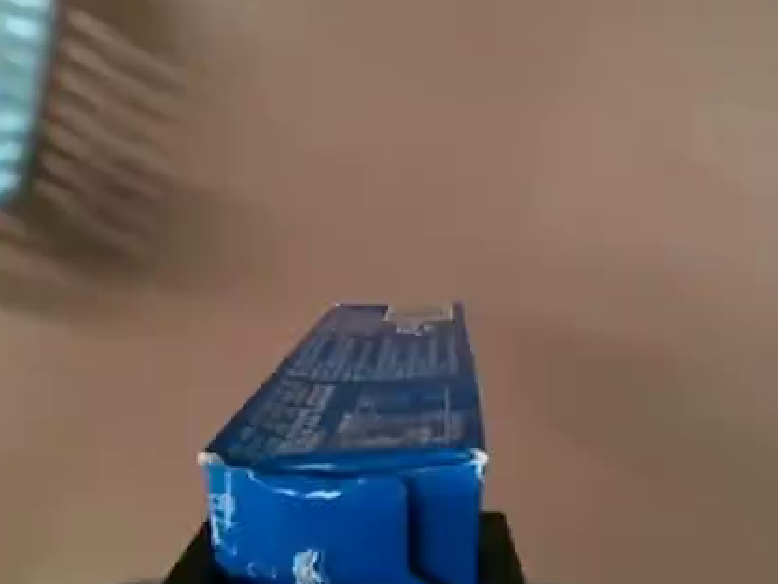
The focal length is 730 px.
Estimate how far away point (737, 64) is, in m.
0.479
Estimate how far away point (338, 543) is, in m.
0.121
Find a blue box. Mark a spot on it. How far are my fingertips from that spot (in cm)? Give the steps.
Where the fingertips would meet: pixel (360, 543), depth: about 15.6 cm
Blue box: pixel (344, 474), depth: about 11.9 cm
Forward = object depth - fingertip depth = 11.9 - 15.6 = -3.7 cm
Right of the fingertips: about -0.1 cm
Down from the fingertips: about -2.3 cm
Total distance = sqrt(forward^2 + right^2 + down^2) = sqrt((-3.7)^2 + (-0.1)^2 + (-2.3)^2) = 4.4 cm
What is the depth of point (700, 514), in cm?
57.9
